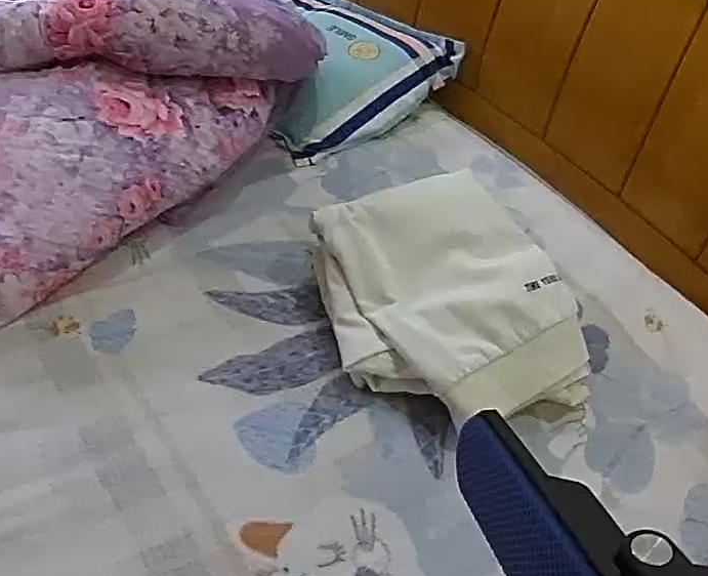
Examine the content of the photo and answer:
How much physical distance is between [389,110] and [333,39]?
22.3 cm

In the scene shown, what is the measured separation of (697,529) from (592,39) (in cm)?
94.5

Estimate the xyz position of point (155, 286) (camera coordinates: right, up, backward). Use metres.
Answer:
(-0.282, 0.001, -0.869)

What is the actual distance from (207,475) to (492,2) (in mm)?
1178

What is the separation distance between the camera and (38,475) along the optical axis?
1.951 ft

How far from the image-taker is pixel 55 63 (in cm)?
92.2

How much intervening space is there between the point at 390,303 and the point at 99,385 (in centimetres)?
43.4

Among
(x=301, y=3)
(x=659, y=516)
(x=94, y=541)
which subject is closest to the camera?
(x=94, y=541)

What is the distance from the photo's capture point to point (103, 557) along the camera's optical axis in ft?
1.870

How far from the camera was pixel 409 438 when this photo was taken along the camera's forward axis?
84.0cm

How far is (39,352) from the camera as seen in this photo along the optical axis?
716mm

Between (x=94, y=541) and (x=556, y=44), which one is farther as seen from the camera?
(x=556, y=44)

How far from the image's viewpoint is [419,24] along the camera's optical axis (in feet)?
4.866

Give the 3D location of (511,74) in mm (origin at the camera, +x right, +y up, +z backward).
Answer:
(376, 472, -1355)

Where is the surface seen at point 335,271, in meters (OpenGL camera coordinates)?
(-0.028, 0.026, -0.971)

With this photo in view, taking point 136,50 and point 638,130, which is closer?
point 136,50

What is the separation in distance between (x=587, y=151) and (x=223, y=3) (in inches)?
31.89

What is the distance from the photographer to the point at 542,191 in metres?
1.354

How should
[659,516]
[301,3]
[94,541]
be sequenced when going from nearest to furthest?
[94,541] → [659,516] → [301,3]

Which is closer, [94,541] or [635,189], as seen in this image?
[94,541]

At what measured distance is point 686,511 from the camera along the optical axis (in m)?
0.884

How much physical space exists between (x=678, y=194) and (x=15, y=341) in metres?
1.205

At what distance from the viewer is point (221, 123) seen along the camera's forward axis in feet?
3.395
